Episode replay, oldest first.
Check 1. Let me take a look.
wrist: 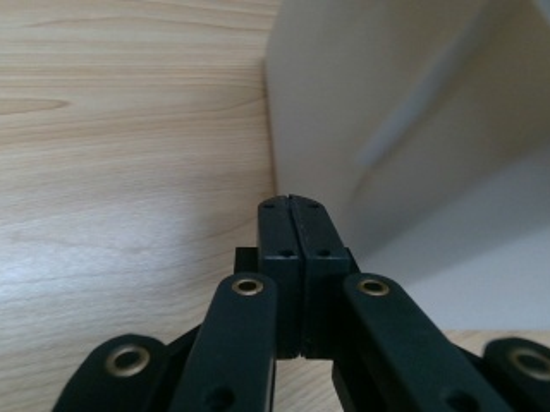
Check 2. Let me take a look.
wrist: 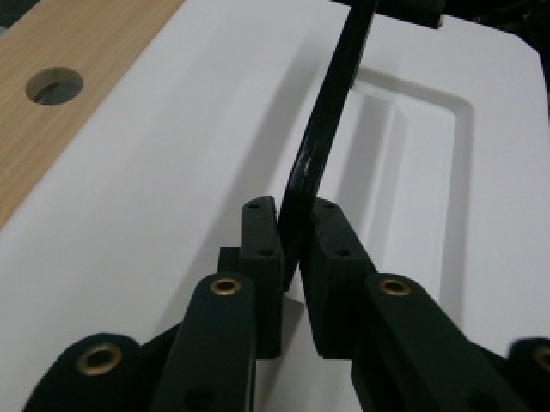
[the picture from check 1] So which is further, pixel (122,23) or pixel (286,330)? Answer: pixel (122,23)
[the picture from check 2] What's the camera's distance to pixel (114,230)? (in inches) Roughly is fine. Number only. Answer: 5
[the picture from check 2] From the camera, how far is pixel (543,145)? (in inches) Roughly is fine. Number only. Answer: 7
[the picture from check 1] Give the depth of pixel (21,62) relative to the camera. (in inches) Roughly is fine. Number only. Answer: 6
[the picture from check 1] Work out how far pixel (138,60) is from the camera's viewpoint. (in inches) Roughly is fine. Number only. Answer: 7
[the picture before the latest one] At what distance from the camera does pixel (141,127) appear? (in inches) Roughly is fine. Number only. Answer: 6
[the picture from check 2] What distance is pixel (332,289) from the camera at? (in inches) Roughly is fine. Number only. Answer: 3
